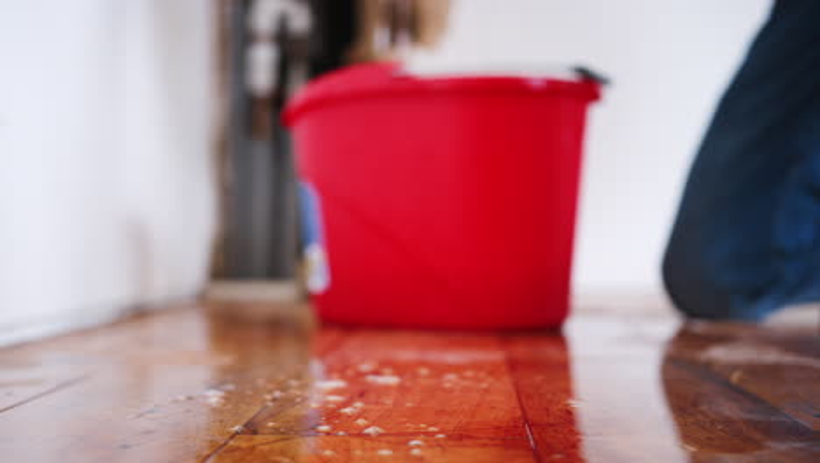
Question: Can the hand, opened 20 cm, get around the red bucket?
Answer: No

